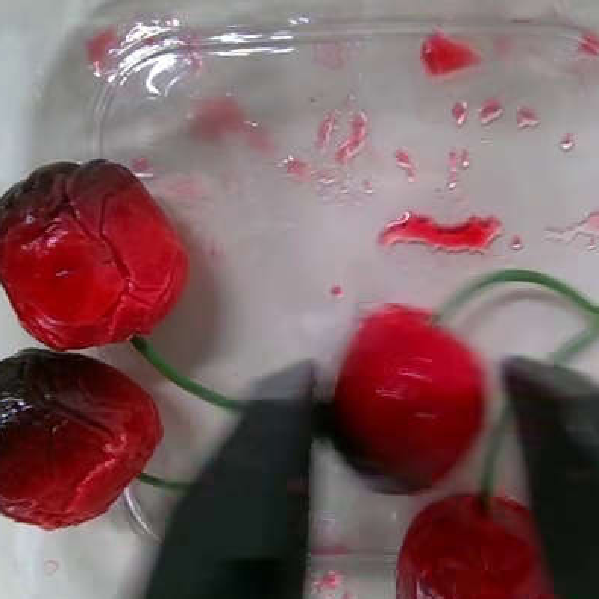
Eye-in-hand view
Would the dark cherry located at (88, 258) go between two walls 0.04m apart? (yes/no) Yes.
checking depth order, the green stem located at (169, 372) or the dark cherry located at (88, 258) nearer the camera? The dark cherry.
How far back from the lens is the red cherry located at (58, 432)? 3.8in.
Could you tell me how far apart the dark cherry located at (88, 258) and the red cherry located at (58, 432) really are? 1.2in.
